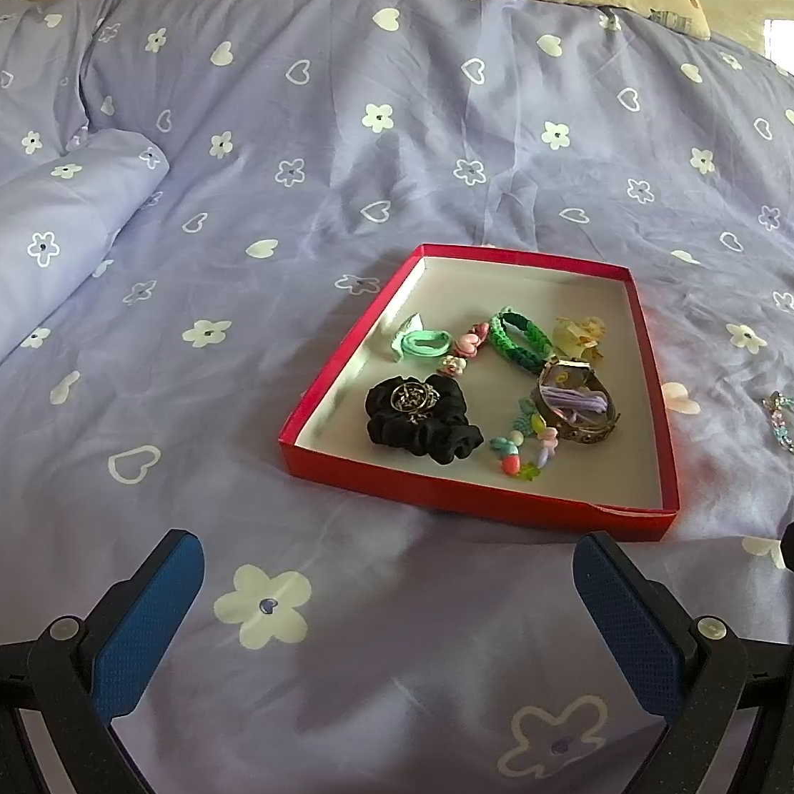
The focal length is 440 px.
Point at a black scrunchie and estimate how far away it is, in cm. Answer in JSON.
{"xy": [439, 433], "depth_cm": 23.0}
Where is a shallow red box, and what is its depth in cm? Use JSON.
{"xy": [454, 285], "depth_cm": 40.6}
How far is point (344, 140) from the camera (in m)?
0.498
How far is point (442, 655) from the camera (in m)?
0.146
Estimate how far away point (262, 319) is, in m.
0.365
